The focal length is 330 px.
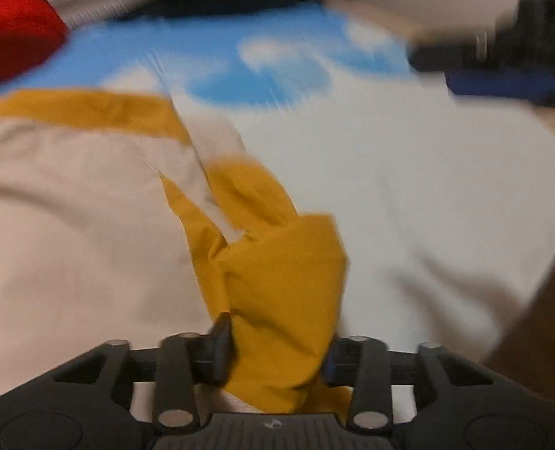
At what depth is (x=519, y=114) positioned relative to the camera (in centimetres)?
51.0

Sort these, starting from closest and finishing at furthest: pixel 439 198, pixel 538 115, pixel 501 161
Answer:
pixel 439 198, pixel 501 161, pixel 538 115

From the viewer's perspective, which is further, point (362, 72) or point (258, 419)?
point (362, 72)

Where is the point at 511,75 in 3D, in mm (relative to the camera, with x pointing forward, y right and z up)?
(94, 89, 59)

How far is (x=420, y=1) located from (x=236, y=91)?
3.345 ft

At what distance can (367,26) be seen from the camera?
0.783 m

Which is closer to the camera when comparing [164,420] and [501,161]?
[164,420]

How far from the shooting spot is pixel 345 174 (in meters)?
0.343

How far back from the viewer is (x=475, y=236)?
29.3cm

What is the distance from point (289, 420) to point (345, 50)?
0.700 m

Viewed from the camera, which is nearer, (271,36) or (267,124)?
(267,124)

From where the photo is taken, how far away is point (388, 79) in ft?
1.736

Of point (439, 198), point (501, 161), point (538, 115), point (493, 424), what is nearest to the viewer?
point (493, 424)

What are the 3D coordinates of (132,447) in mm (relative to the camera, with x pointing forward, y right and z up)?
(46, -27, -40)

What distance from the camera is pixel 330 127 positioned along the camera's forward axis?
1.324 feet

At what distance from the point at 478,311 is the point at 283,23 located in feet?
2.599

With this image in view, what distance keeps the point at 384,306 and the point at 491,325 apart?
0.332 ft

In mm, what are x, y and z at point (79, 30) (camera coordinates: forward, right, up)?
(830, -665, 673)

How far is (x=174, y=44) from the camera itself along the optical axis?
0.625 m

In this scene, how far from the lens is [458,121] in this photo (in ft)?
1.472

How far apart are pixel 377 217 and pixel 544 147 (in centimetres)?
42.7

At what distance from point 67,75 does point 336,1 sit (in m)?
0.809

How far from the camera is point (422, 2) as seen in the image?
3.141ft
